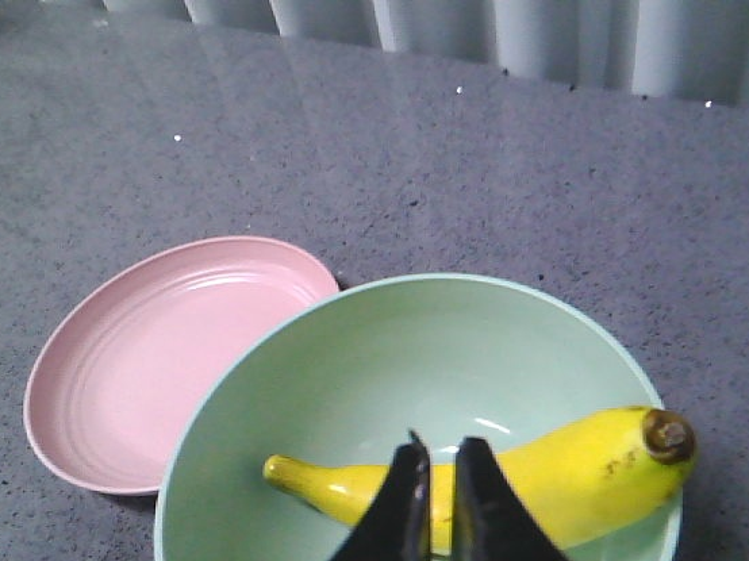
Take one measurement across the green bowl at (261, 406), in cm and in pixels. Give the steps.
Actual size: about 18.7 cm
Edges: (156, 540), (572, 308)
Size in the image = sqrt((572 - 156)^2 + (540 - 308)^2) = 476 px
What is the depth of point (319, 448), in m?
0.33
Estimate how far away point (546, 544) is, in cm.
8.0
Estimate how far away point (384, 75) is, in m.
0.67
